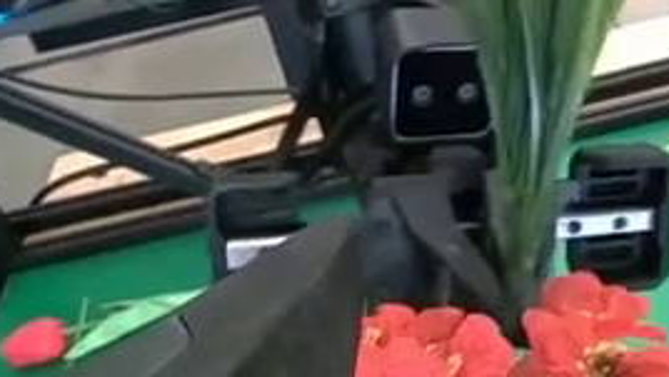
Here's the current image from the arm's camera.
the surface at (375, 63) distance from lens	36 centimeters
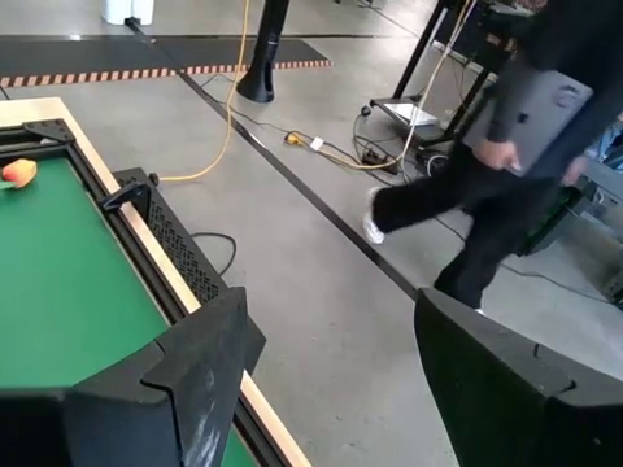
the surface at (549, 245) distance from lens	284 centimeters
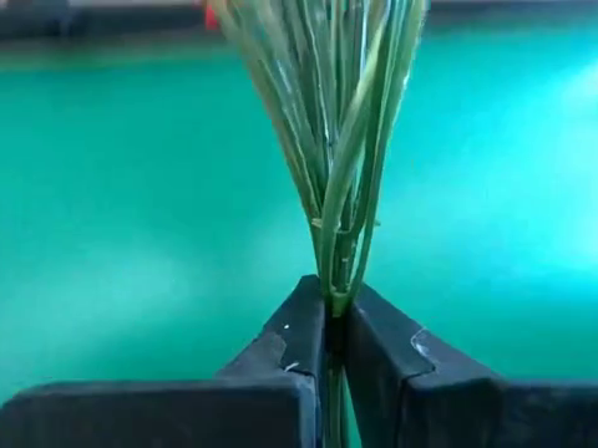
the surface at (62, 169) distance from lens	20 centimeters
